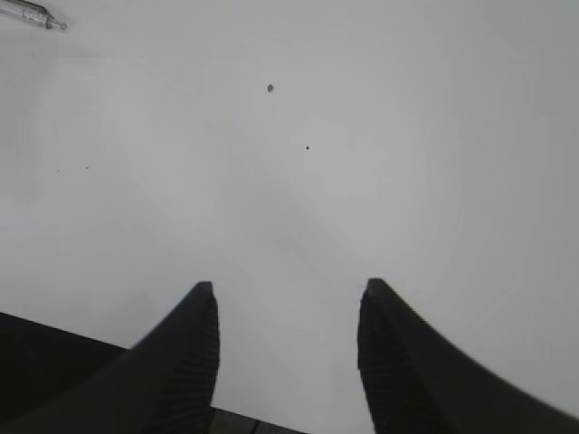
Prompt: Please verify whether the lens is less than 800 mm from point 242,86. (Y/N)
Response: Y.

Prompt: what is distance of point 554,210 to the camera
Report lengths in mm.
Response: It's 386 mm away.

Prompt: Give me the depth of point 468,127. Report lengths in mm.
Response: I'd estimate 383 mm.

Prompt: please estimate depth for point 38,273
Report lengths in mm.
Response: I'd say 347 mm.

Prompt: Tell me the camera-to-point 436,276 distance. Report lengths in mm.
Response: It's 374 mm away.

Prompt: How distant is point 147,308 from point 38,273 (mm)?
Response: They're about 88 mm apart.

